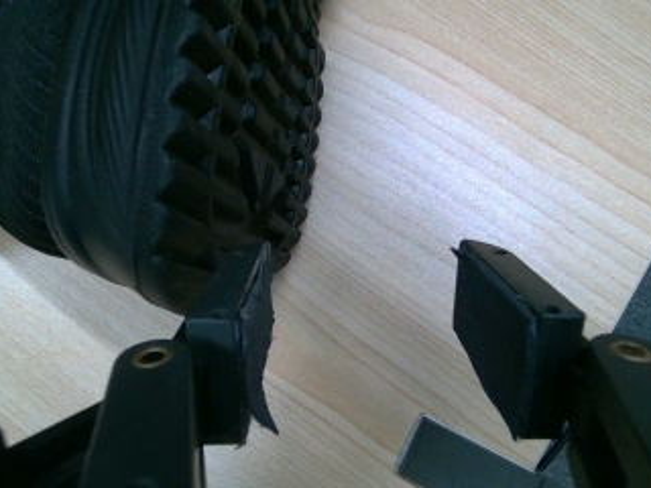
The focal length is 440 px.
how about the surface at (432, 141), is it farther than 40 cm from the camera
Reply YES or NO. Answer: NO
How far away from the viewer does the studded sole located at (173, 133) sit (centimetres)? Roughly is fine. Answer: The photo places the studded sole located at (173, 133) at a depth of 8 cm.
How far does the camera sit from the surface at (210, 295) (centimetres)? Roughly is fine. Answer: The z-distance from the camera to the surface at (210, 295) is 8 cm.
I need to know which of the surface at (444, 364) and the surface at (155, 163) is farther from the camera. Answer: Checking the surface at (444, 364) against the surface at (155, 163), the farther from the camera turns out to be the surface at (444, 364).
